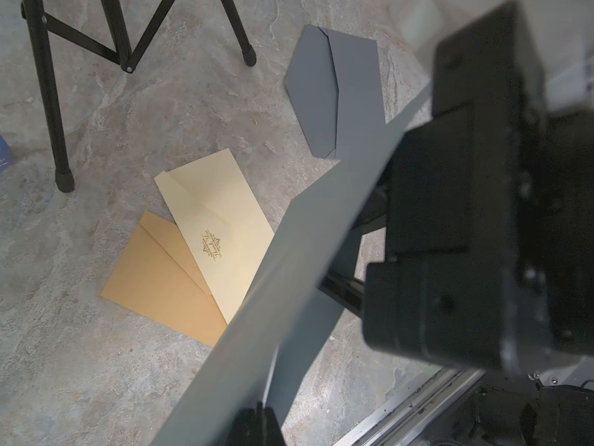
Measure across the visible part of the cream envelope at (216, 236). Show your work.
Actual span: about 10.3 cm
Endpoints: (190, 250), (262, 213)
Apparent span = sqrt((262 - 190)^2 + (250 - 213)^2) = 81 px
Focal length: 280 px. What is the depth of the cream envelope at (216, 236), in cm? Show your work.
Distance = focal length * actual span / apparent span = 280 * 10.3 / 81 = 35.6 cm
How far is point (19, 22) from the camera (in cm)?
34.7
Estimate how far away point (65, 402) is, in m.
0.285
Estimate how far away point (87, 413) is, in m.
0.287
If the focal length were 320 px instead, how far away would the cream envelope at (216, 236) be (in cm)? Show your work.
Distance = focal length * actual span / apparent span = 320 * 10.3 / 81 = 40.7 cm
